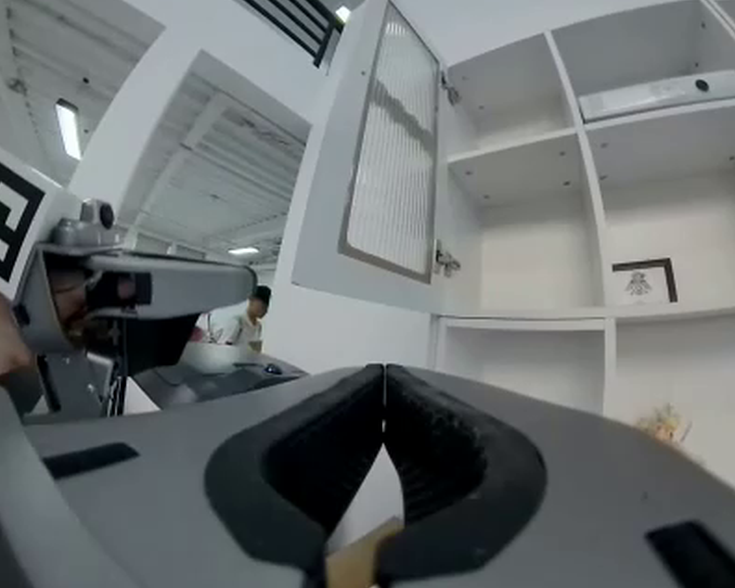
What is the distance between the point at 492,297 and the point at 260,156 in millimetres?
2342

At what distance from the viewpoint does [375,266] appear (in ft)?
1.202

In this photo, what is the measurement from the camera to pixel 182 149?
2.008 meters

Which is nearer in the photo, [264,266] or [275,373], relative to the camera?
[275,373]

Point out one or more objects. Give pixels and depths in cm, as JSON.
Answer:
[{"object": "cabinet door", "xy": [386, 149], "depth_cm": 37.7}]

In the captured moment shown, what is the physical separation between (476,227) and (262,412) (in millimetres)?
671

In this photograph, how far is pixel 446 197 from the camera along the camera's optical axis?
20.29 inches

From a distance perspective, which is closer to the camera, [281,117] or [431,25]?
[431,25]

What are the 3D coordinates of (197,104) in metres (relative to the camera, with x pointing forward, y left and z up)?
(1.526, 1.240, 1.249)

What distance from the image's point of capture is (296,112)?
1.379 meters

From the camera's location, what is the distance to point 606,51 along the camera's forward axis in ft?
1.183

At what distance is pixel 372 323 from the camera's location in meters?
0.904

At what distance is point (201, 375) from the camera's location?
58.0 centimetres

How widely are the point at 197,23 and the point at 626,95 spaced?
1.743m

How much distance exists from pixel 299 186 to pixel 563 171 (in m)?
1.268

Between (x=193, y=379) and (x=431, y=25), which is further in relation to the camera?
(x=431, y=25)

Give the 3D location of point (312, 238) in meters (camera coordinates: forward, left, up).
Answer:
(0.295, 0.059, 0.058)

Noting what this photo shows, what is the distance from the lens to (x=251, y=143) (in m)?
2.022
